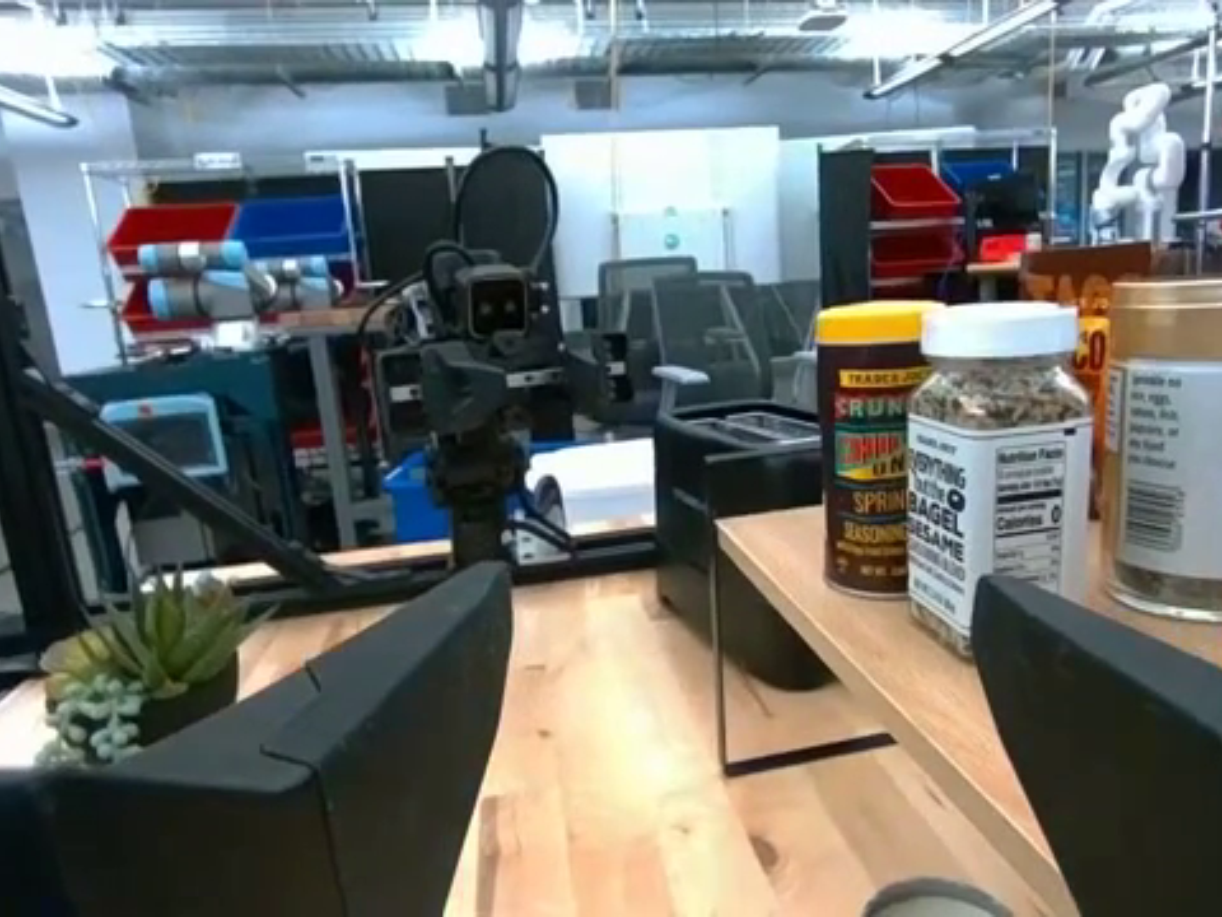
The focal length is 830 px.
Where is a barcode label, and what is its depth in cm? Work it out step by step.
Pixel: (1151, 526)
Opposite edges: (1150, 548), (1154, 487)
Span in the image = √((1154 − 1150)² + (548 − 487)²) = 61 px
Physical span ≈ 2.1 cm
Distance from the camera = focal length × physical span / span in the image = 830 × 2.1 / 61 = 28.6 cm
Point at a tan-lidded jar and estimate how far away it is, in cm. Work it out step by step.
Pixel: (1185, 322)
Opposite edges: (1194, 617), (1216, 279)
Span in the image = √((1216 − 1194)² + (617 − 279)²) = 339 px
Physical span ≈ 10.8 cm
Distance from the camera = focal length × physical span / span in the image = 830 × 10.8 / 339 = 26.4 cm
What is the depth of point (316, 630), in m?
0.703
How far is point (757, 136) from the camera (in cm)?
482.9
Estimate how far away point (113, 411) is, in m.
2.239
